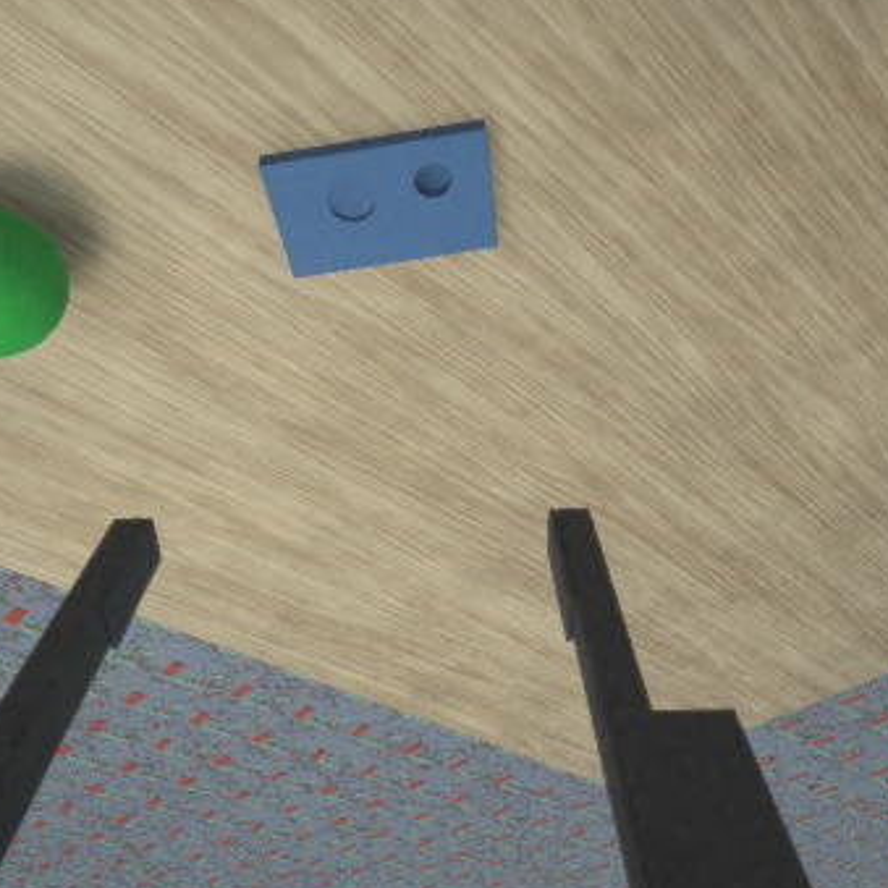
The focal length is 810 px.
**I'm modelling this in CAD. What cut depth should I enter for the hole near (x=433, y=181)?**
0.7 centimetres

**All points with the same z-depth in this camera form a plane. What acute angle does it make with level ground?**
47 degrees

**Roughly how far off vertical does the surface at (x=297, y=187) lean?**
90 degrees

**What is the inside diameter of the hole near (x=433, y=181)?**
1.4 centimetres

